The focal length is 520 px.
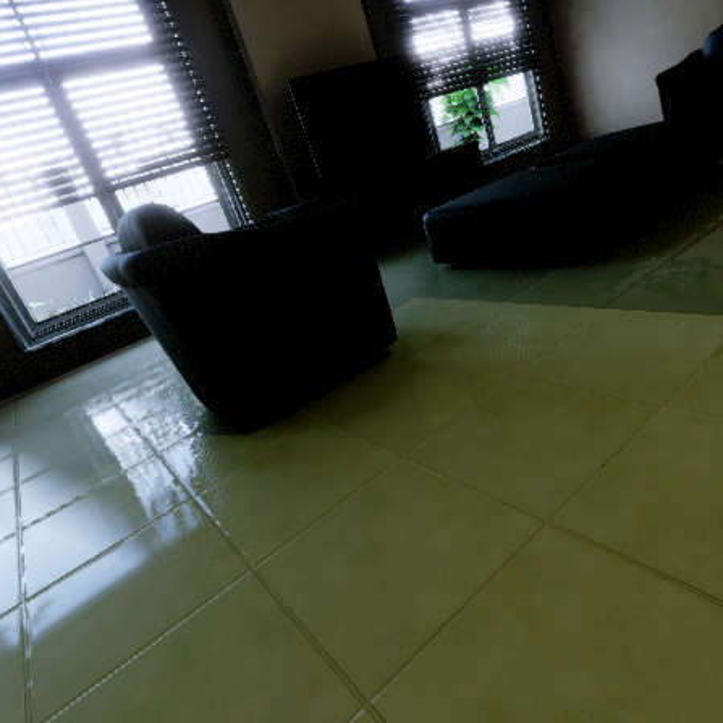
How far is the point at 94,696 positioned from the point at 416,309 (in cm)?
206

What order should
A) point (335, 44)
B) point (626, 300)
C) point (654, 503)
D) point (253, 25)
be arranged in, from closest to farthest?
point (654, 503)
point (626, 300)
point (253, 25)
point (335, 44)

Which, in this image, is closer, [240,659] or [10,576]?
[240,659]

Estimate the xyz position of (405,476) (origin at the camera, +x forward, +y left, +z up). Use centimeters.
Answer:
(142, -12, -31)

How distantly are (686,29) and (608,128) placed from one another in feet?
4.28

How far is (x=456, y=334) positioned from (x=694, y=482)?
1264 mm

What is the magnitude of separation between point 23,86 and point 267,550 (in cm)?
388

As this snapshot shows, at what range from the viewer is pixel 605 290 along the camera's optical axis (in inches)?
83.8

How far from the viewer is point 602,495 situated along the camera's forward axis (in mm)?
1112

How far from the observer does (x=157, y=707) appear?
1023 millimetres

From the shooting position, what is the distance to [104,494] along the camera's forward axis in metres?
1.94

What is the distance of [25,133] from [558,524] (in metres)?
4.21

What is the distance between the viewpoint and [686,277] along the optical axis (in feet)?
6.50

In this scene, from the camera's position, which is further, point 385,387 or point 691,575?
point 385,387

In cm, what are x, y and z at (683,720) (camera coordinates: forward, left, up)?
(70, -44, -49)

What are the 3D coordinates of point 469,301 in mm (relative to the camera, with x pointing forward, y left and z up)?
(2563, -552, 303)

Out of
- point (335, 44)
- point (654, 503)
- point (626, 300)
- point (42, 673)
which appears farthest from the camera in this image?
point (335, 44)

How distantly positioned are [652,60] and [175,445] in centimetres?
663

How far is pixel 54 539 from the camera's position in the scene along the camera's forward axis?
1761 millimetres

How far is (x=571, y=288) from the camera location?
227 cm

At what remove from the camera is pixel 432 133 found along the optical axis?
18.3ft

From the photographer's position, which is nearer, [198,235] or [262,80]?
[198,235]

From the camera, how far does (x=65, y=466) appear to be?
232 cm
